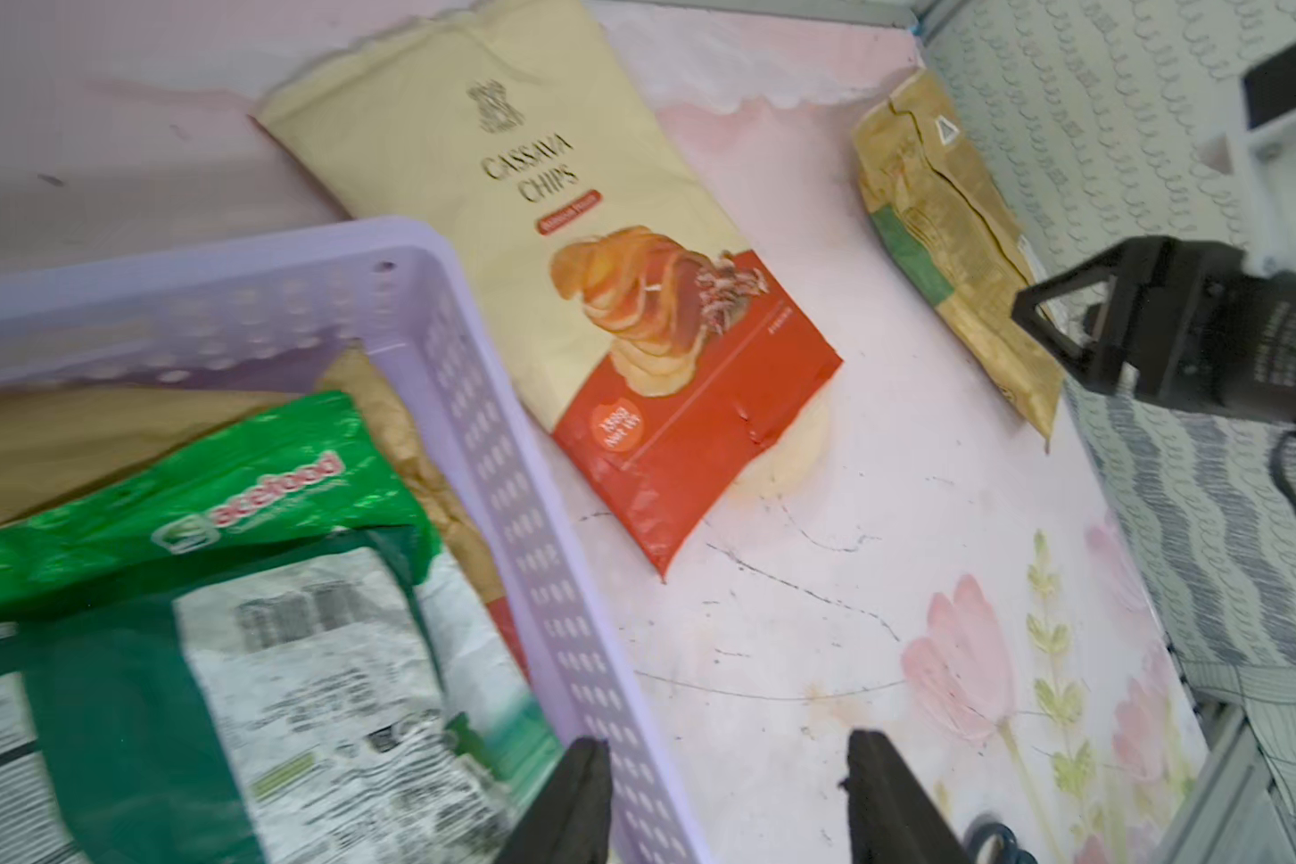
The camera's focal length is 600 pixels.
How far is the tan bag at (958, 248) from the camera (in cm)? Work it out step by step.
Real span: about 28.4 cm
Endpoints: (880, 104), (1053, 423)
Span in pixels = sqrt((1053 - 880)^2 + (423 - 104)^2) = 363 px
Depth = focal length * real span / span in pixels = 600 * 28.4 / 363 = 46.9 cm
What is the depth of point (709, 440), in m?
0.338
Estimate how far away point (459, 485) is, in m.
0.289
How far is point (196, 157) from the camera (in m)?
0.272
